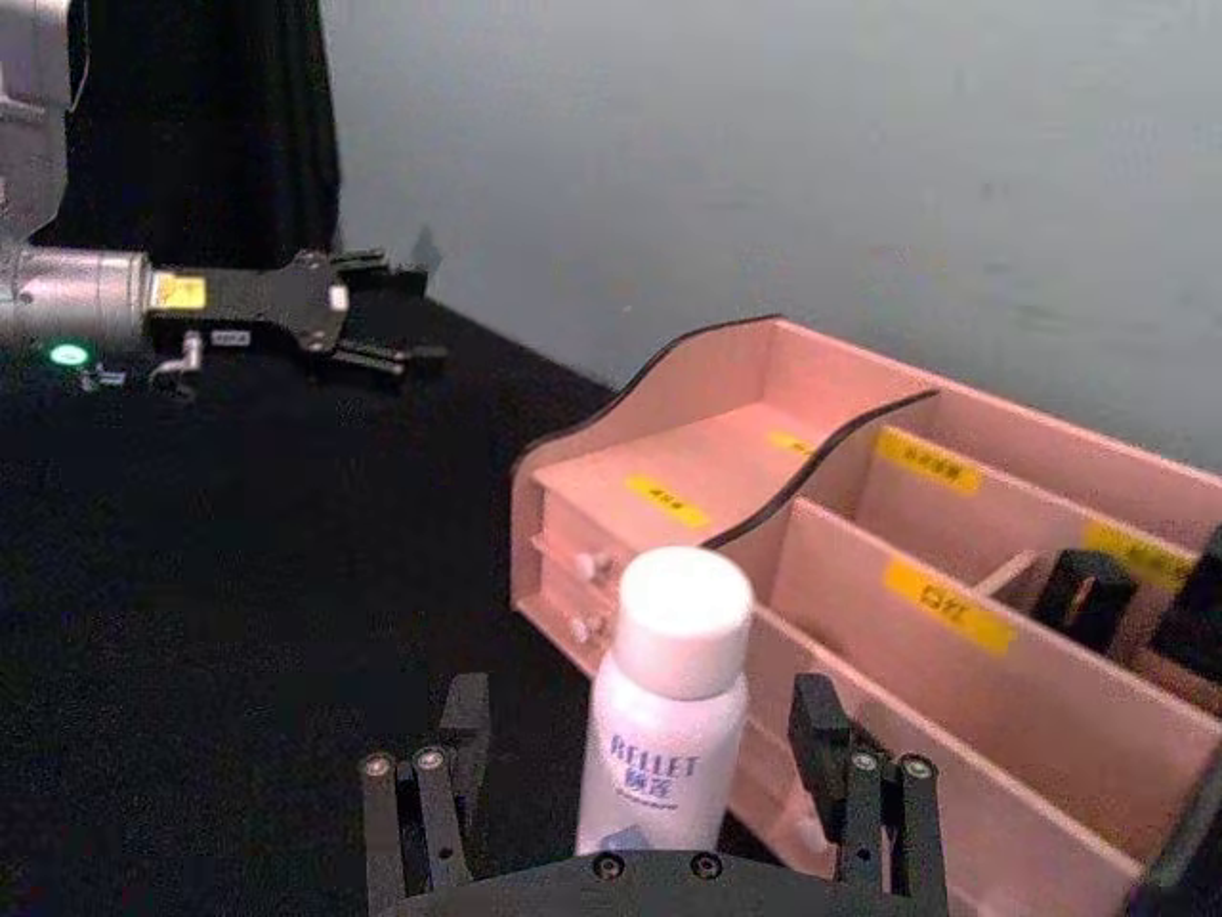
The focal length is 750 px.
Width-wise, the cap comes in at 3 centimeters.
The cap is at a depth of 19 centimeters.
